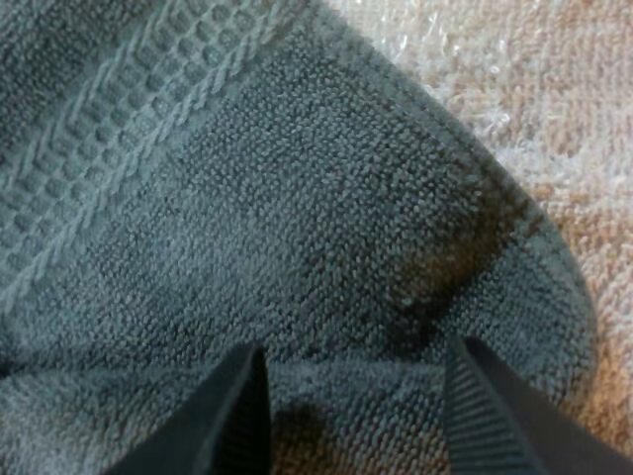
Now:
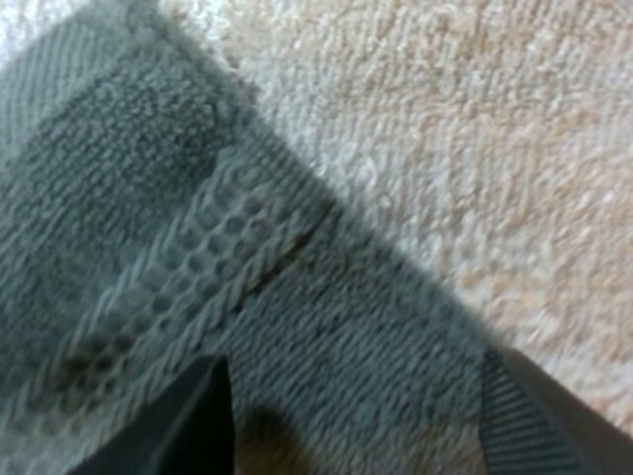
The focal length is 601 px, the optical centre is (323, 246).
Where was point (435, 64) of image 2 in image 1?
out of view
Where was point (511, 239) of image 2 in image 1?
[472, 41]
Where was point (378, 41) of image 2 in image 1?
out of view
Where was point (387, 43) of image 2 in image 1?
out of view
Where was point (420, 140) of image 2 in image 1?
out of view
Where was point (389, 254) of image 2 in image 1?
[360, 45]
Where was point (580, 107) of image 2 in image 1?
out of view
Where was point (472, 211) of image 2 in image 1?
[437, 12]
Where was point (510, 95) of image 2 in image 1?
out of view
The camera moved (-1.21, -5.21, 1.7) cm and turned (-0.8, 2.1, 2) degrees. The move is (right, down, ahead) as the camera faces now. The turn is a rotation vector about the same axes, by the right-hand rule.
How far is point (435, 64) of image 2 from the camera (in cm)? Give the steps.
In image 1: out of view, so can't triangulate
Estimated depth ≈ 12.8 cm
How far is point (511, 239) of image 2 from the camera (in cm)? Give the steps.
In image 1: (472, 41)
Lens distortion: small
Corrected for the turn = (472, 41) rotated by (0.8, -2.1, -2) degrees = (442, 29)
Shift in y = 29 - 239 = -210 px
Pixels from centre = 29 - 246 = -217 px
Depth = (focal length * move down - pixels from centre * move ahead) / shift = (601 * (-5.21) - (-217) * 1.7) / (-210) = (-3131.21 - (-368.9)) / (-210) = -2762.31 / (-210) = 13.2 cm
